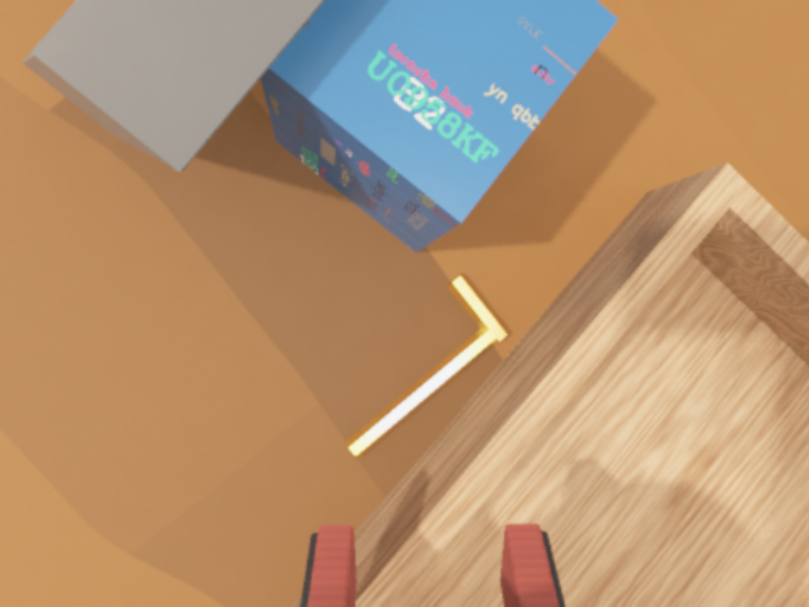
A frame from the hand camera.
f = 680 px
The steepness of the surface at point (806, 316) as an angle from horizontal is 90°.
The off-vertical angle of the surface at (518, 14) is 90°.
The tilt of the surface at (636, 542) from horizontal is 0°.
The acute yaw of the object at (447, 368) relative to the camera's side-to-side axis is 39°.
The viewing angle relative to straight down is 7°.
